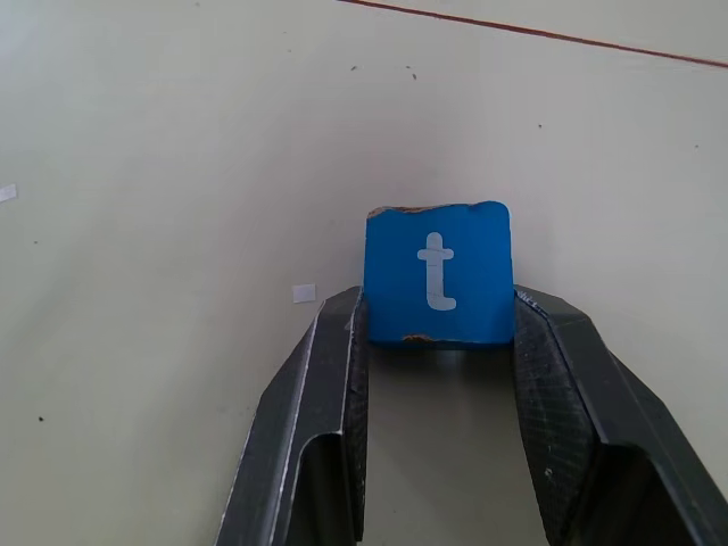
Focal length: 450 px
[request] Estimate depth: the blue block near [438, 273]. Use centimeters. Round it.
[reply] 10 centimeters
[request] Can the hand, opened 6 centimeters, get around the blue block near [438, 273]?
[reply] yes
